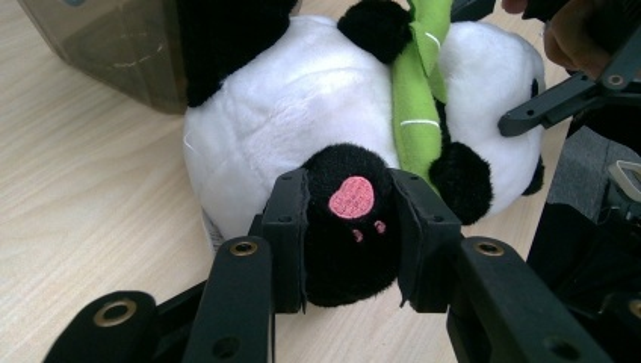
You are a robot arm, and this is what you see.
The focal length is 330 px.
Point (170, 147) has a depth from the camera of 221 millimeters.
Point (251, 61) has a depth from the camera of 150 millimeters.
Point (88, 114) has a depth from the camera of 222 millimeters.
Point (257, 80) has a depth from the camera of 140 millimeters.
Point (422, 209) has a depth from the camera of 80 millimeters.
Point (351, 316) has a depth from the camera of 188 millimeters.
